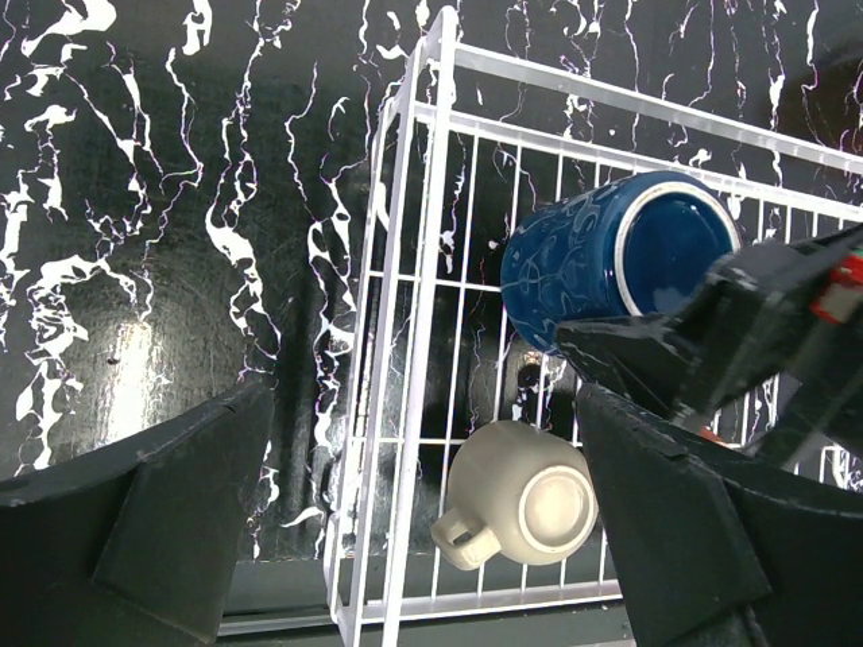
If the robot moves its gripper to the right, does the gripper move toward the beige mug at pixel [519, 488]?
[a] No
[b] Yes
b

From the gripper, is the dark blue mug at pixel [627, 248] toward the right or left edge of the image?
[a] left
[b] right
b

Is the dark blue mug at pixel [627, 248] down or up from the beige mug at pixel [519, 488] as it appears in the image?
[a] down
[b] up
b

